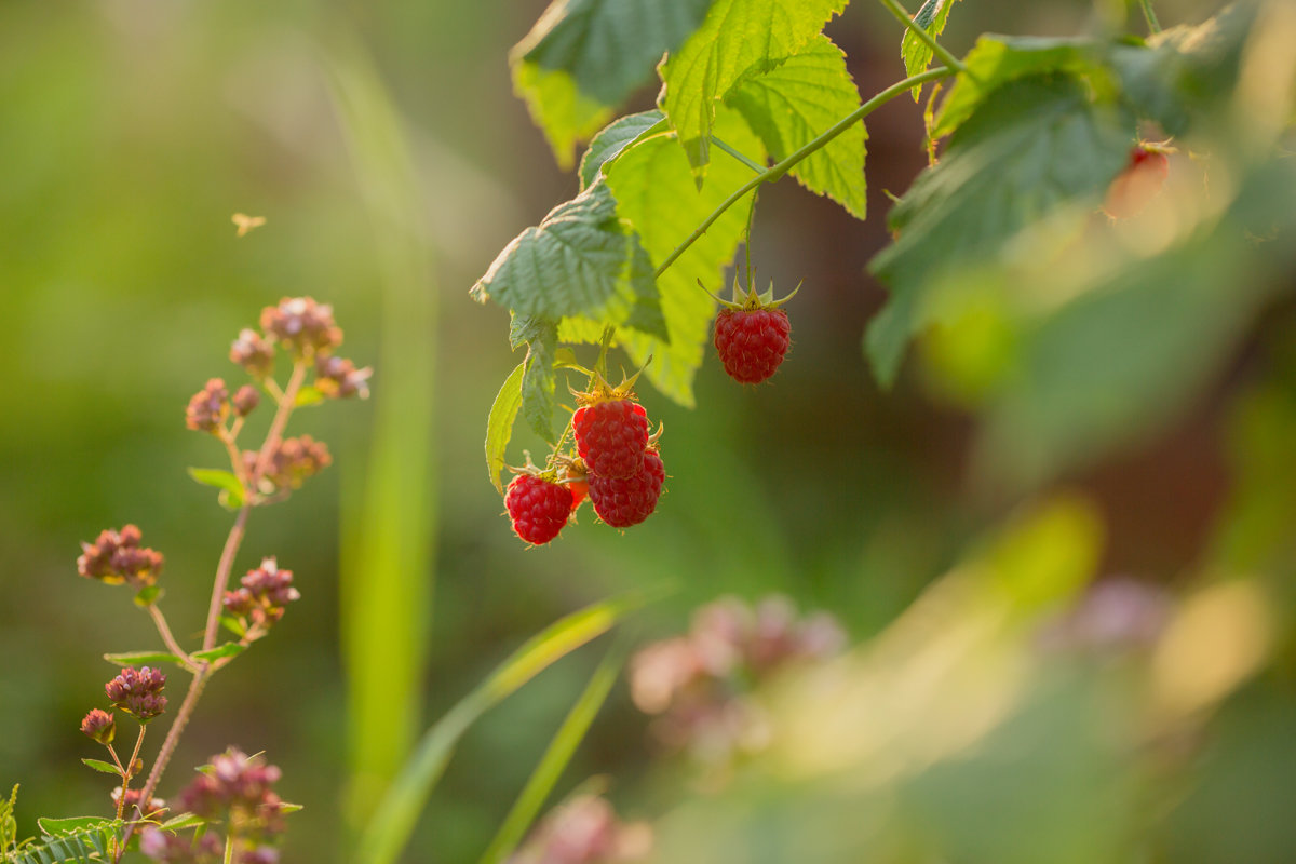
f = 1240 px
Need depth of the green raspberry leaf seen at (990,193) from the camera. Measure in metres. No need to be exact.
0.21 metres.
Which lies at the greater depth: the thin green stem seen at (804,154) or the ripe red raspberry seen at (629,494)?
That would be the ripe red raspberry.
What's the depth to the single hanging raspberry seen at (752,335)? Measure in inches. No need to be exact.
That's 11 inches.
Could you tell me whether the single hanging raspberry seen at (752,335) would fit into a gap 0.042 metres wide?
yes
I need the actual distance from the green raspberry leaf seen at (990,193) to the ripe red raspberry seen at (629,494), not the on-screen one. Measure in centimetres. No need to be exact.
I'd say 11 centimetres.
